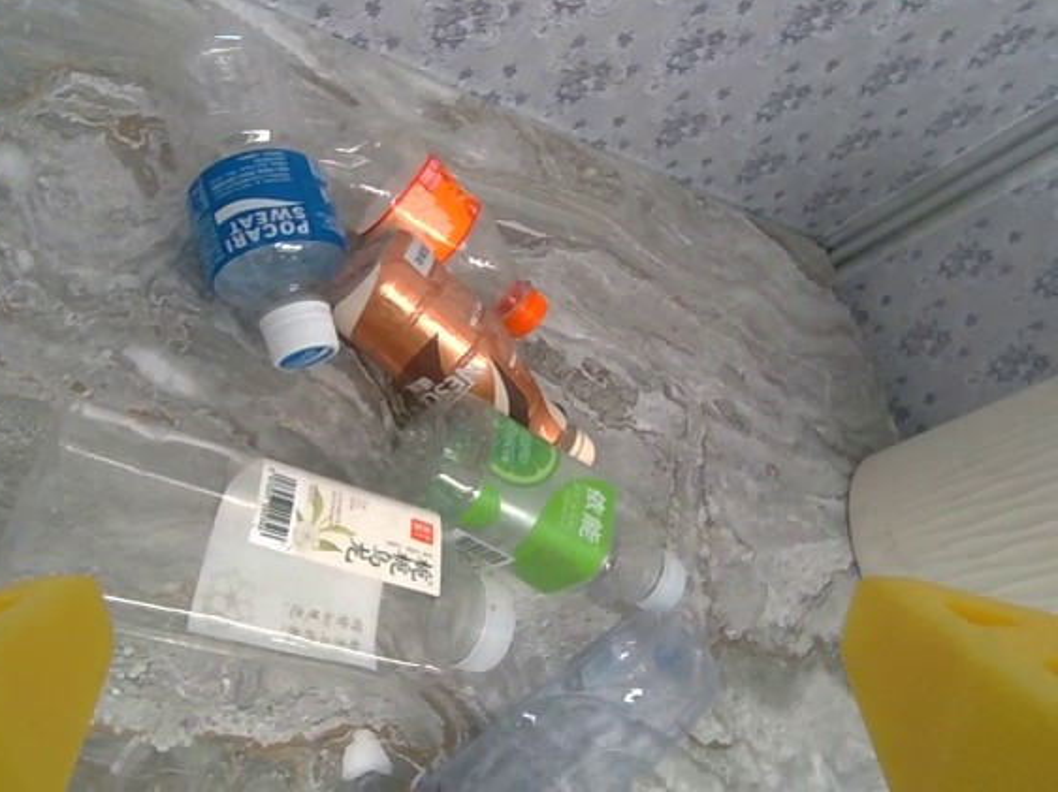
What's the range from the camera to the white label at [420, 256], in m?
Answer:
0.341
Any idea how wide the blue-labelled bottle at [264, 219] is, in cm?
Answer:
5.9
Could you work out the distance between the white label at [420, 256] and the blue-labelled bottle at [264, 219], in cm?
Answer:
7.2
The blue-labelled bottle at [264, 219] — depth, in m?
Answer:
0.308
